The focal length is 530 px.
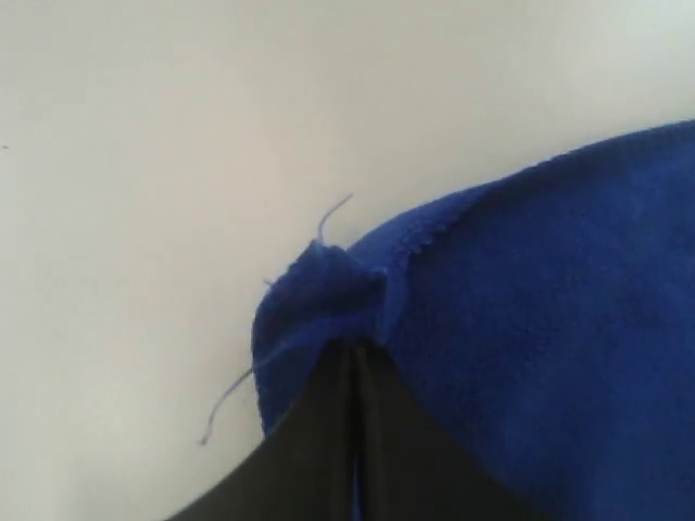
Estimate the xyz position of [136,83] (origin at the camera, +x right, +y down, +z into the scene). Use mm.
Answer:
(-66, -49, 170)

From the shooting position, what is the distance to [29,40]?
6.72 inches

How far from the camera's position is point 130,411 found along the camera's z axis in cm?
14.3

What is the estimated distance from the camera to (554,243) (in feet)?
0.53

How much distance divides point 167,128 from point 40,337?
0.07m

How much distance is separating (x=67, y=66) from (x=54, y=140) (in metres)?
0.03

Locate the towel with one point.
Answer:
[543,327]

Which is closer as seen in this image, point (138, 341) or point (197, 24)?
point (138, 341)

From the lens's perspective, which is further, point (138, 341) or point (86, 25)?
point (86, 25)

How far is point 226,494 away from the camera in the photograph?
64mm

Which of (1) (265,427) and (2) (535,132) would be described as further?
(2) (535,132)

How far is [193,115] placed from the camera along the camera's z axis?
0.17m

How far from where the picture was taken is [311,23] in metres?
0.18

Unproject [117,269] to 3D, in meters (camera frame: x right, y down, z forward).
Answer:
(-0.065, 0.010, 0.154)

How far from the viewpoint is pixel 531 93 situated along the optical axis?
0.17 m

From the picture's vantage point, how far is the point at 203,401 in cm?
14.5

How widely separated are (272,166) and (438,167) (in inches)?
2.02
